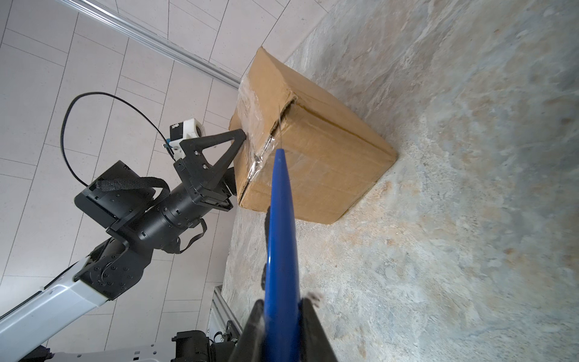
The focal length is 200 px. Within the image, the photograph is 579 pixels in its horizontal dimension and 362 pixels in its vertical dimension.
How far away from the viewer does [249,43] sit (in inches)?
24.42

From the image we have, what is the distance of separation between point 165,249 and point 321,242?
247 millimetres

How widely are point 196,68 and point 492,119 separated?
816 millimetres

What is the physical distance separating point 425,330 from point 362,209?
0.133 metres

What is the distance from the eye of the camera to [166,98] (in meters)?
0.696

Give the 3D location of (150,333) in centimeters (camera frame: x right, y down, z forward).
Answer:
(-42.0, 42.2, 66.8)

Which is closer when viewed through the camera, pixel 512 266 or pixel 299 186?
pixel 512 266

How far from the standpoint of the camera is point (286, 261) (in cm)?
8.4

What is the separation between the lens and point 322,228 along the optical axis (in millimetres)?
334

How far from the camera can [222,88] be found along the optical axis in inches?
30.80

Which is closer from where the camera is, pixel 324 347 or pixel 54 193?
pixel 324 347

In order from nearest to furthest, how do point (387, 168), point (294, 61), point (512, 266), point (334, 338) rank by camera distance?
point (512, 266) < point (387, 168) < point (334, 338) < point (294, 61)

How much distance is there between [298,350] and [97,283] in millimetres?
332

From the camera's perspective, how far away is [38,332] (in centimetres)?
27.1

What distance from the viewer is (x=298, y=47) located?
21.65 inches

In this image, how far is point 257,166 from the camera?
0.690 feet

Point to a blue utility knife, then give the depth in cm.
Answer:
(280,234), 9.2 cm

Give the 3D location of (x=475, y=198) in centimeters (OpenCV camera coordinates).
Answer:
(17.2, 0.2, 17.7)
